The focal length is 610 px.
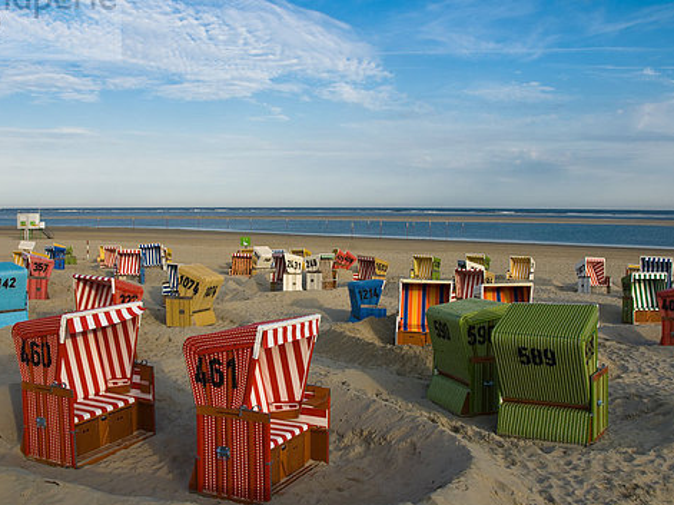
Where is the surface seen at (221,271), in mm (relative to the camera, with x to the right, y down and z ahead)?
(-5835, 937, 30938)

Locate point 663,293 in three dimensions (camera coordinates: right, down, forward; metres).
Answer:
(7.74, 0.98, 14.62)

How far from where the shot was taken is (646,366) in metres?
12.3

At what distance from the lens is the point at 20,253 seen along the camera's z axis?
76.3 ft

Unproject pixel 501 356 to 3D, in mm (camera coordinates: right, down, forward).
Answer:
(2293, 1455, 8597)

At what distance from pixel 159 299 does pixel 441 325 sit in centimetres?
1333

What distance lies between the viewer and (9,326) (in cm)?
1489

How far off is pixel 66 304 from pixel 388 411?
13568 millimetres

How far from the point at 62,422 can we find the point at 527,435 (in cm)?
611

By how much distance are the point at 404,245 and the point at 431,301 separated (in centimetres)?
4104

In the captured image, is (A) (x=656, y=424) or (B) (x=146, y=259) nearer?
(A) (x=656, y=424)

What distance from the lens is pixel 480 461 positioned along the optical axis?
7221 millimetres

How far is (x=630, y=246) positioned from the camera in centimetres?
5384

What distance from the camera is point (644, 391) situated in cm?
1051

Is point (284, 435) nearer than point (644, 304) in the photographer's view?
Yes

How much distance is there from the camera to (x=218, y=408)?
6.77 meters

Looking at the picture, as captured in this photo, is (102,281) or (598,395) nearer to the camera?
(598,395)

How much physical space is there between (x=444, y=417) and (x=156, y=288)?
16193mm

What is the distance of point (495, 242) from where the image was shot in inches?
2337

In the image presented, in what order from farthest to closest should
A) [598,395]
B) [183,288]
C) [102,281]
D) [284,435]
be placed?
[183,288] > [102,281] > [598,395] > [284,435]

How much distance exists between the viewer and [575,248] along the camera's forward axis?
51634 mm

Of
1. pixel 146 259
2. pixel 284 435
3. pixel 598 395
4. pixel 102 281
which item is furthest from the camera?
pixel 146 259

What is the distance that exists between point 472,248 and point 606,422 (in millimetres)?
43231
